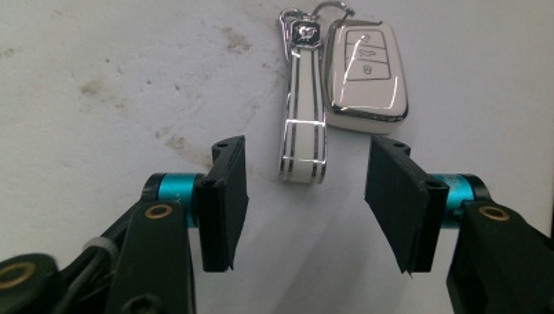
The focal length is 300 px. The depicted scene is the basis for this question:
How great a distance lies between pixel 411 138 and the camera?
0.485ft

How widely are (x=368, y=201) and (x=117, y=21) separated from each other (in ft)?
0.532

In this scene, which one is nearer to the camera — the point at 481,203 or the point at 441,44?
the point at 481,203

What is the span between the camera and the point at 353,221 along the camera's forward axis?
0.123 metres

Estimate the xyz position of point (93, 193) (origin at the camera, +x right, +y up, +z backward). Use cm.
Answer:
(-7.2, -1.4, -11.6)

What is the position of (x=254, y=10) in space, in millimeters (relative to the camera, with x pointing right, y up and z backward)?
(-14, 90, -182)

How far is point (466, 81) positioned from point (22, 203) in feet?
0.737

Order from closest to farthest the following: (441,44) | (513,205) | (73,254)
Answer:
1. (73,254)
2. (513,205)
3. (441,44)

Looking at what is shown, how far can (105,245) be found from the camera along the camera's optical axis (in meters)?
0.068

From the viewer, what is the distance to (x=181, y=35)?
16.5 cm

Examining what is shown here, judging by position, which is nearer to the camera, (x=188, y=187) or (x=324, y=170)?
(x=188, y=187)

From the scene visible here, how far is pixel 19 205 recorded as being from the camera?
0.364 ft

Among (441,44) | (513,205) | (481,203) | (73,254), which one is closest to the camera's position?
(481,203)

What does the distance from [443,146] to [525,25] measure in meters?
0.145

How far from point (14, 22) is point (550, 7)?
0.356 metres

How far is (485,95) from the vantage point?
169mm

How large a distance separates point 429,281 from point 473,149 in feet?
0.247

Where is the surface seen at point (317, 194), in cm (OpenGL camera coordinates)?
(1.7, -1.6, -12.7)

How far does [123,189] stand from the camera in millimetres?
118

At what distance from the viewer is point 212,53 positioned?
161 mm

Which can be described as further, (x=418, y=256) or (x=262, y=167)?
(x=262, y=167)

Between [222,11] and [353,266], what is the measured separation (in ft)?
0.515

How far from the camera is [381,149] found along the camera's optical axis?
0.308ft
